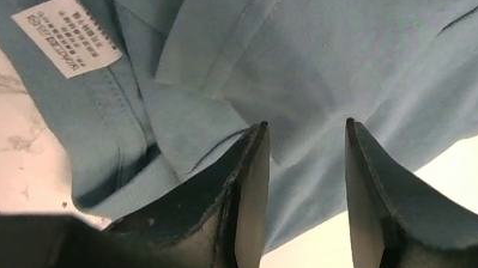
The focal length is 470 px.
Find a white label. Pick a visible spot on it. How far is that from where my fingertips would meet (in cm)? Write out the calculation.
Where the fingertips would meet: at (304, 131), depth ≈ 14.9 cm
White label: at (59, 25), depth ≈ 13.4 cm
Forward = object depth - fingertip depth = 13.4 - 14.9 = -1.5 cm
Right of the fingertips ≈ -7.1 cm
Down from the fingertips ≈ -3.2 cm
Total distance = √(forward² + right² + down²) = √((-1.5)² + (-7.1)² + (-3.2)²) = 7.9 cm
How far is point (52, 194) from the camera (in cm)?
19.8
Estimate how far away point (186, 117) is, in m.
0.178
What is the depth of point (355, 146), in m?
0.120
